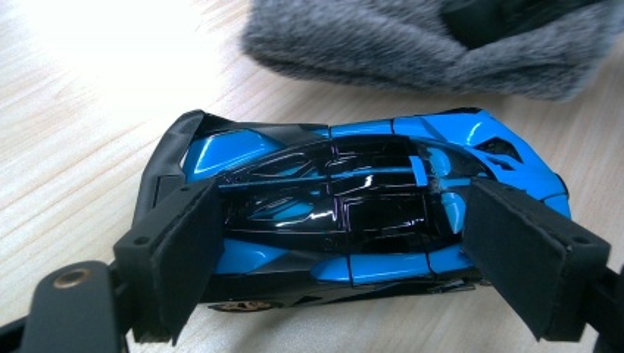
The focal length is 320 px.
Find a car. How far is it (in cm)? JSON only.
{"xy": [343, 194], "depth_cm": 9.2}
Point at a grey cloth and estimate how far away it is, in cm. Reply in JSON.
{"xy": [377, 43], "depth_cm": 12.1}
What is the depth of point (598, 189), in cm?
14.0
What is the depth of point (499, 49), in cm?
12.0
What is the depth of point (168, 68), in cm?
18.4
